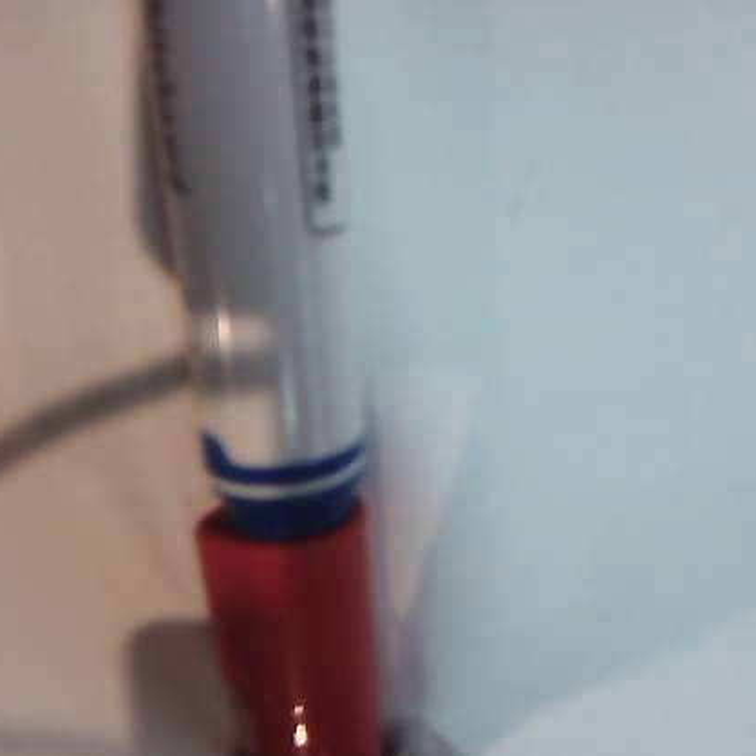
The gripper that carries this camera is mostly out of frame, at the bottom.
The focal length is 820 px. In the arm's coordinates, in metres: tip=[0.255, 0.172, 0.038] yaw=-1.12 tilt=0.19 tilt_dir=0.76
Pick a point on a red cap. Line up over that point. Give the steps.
Red cap: pixel (288, 601)
Where the gripper would land: (327, 751)
Error right in the image ≈ -0.002 m
Error up in the image ≈ 0.026 m
Image right, in the arm's axes = (cos(yaw), sin(yaw)) = (cos(-1.12), sin(-1.12)) = (0.436, -0.900)
Image up, in the arm's axes = (-sin(yaw), cos(yaw)) = (0.900, 0.436)
Move = error right × image right + error up × image up = -0.002 × (0.436, -0.900) + 0.026 × (0.900, 0.436) = (0.023, 0.013) m
Goal = tip + move = (0.255, 0.172) + (0.023, 0.013) = (0.278, 0.185) m
Distance to move = √(0.023² + 0.013²) = 0.026 m
Lined up before moving (within 0.02 m)? 0.026 ≥ 0.02, so no
